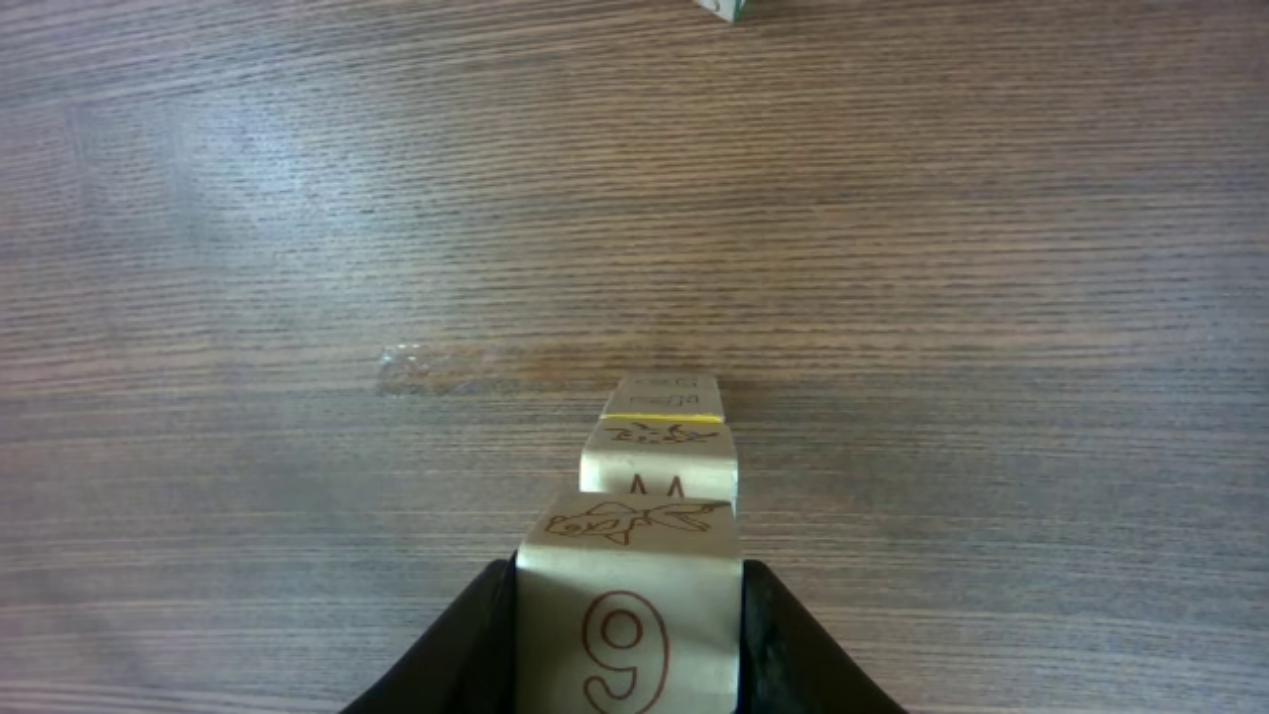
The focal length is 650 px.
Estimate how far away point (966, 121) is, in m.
0.191
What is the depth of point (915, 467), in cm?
20.9
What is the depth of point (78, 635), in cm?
25.0
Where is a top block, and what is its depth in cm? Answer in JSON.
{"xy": [659, 395], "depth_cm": 17.5}
